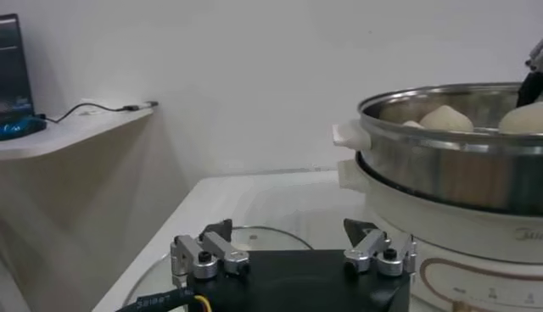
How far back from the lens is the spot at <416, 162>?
roughly 10.8 in
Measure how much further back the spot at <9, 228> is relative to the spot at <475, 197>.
roughly 24.6 in
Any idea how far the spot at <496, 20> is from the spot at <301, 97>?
roughly 16.9 in
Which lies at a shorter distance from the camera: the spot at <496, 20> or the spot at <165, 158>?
the spot at <496, 20>
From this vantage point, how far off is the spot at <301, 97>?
roughly 26.5 in
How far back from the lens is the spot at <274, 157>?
roughly 28.8 in
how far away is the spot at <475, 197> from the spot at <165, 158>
roughly 27.5 in
